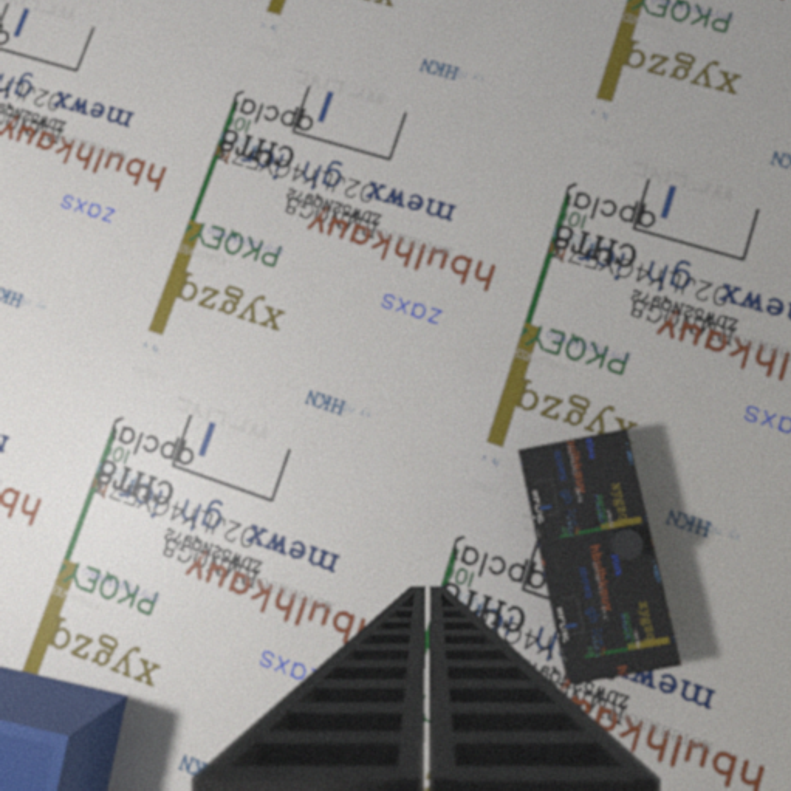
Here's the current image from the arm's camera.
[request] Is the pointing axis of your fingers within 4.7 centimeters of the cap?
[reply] No
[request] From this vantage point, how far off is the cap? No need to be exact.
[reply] 38 centimeters
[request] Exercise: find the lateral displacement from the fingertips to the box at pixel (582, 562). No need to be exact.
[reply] Right by 9 centimeters
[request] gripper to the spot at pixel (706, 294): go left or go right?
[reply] Right
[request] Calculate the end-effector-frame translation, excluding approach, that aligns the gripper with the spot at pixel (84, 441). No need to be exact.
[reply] Left by 23 centimeters, then up by 1 centimeter
